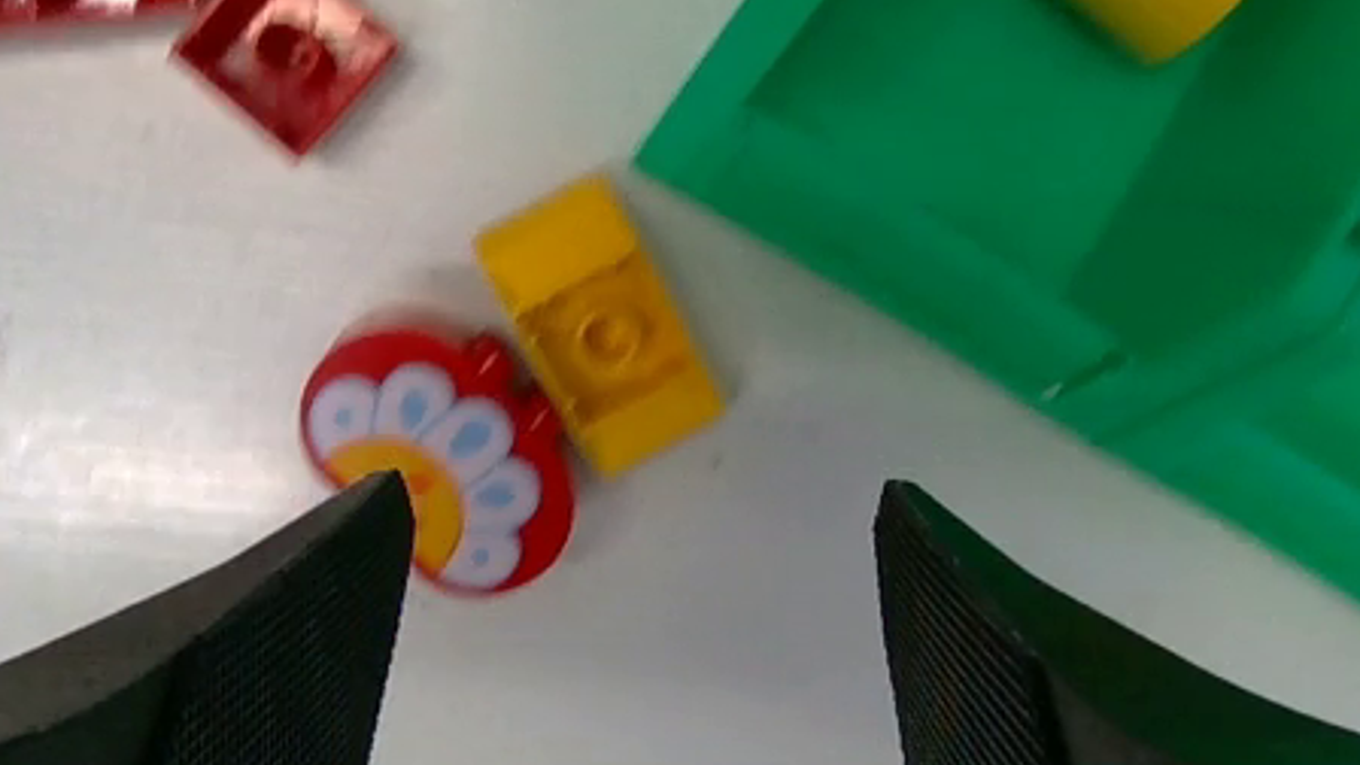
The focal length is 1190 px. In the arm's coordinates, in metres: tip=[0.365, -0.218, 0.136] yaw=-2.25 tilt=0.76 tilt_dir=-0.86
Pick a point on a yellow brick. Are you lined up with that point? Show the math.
Yellow brick: at (623, 377)
Where the gripper would land if it went straight down: (575, 372)
Offset right in the picture ≈ 0.010 m
Offset up in the picture ≈ -0.001 m
Picture right, in the arm's axes = (cos(yaw), sin(yaw)) = (cos(-2.25), sin(-2.25)) = (-0.628, -0.778)
Picture up, in the arm's axes = (-sin(yaw), cos(yaw)) = (0.778, -0.628)
Move = offset right * picture right + offset up * picture up = 0.010 * (-0.628, -0.778) + (-0.001) * (0.778, -0.628) = (-0.007, -0.007) m
New position = tip + move = (0.365, -0.218) + (-0.007, -0.007) = (0.358, -0.225) m
Distance to move = sqrt((-0.007)^2 + (-0.007)^2) = 0.010 m
Lined up (within 0.02 m)? 0.010 < 0.02, so yes
